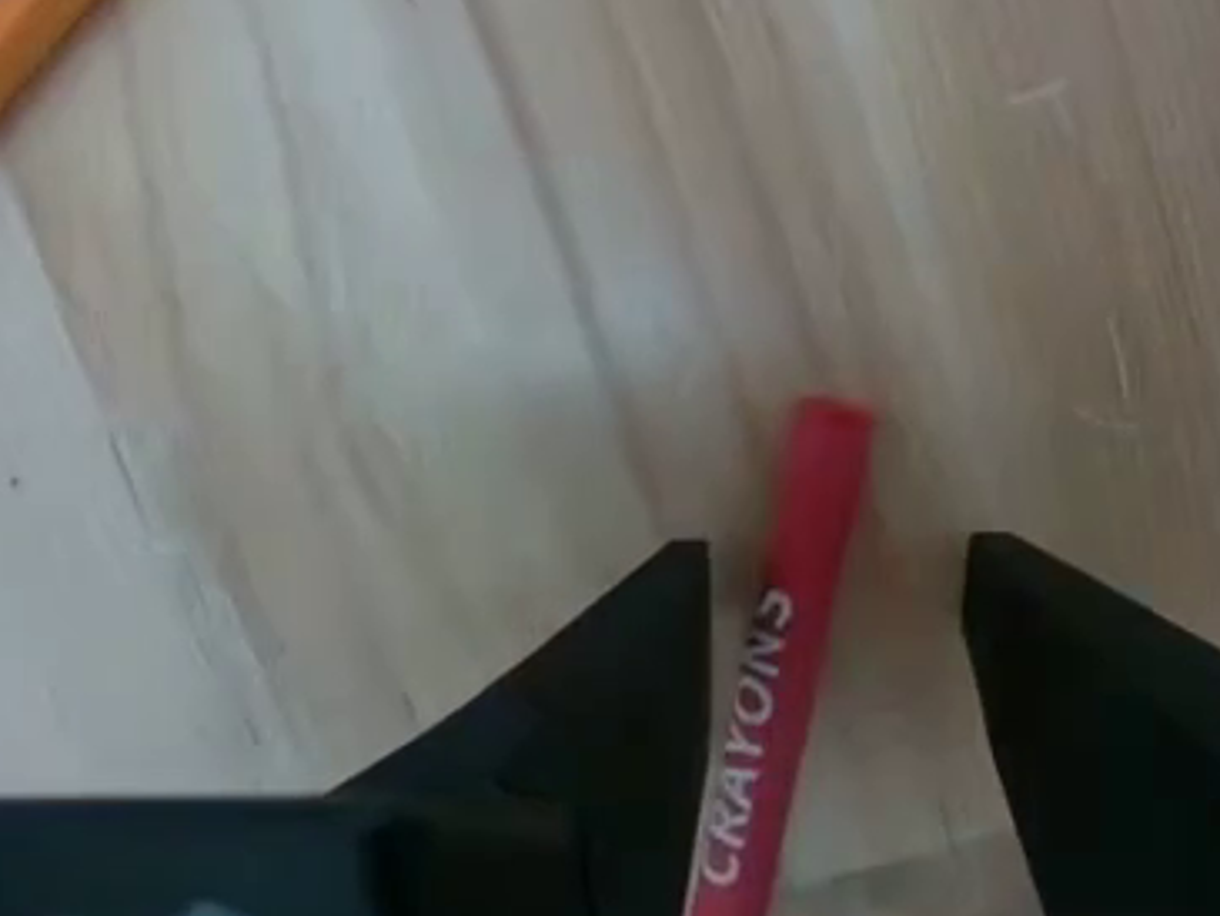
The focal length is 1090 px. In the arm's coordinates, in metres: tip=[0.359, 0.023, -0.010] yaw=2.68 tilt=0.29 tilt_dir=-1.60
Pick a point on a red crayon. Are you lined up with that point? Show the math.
Red crayon: at (770, 656)
Where the gripper would land: (836, 583)
Offset right in the image: about -0.007 m
Offset up in the image: about -0.007 m
Image right, in the arm's axes = (cos(yaw), sin(yaw)) = (cos(2.68), sin(2.68)) = (-0.895, 0.445)
Image up, in the arm's axes = (-sin(yaw), cos(yaw)) = (-0.445, -0.895)
Move = offset right * image right + offset up * image up = -0.007 * (-0.895, 0.445) + (-0.007) * (-0.445, -0.895) = (0.009, 0.003) m
Target = tip + move = (0.359, 0.023) + (0.009, 0.003) = (0.368, 0.026) m
Distance to move = sqrt(0.009^2 + 0.003^2) = 0.009 m
Lined up (within 0.02 m)? 0.009 < 0.02, so yes
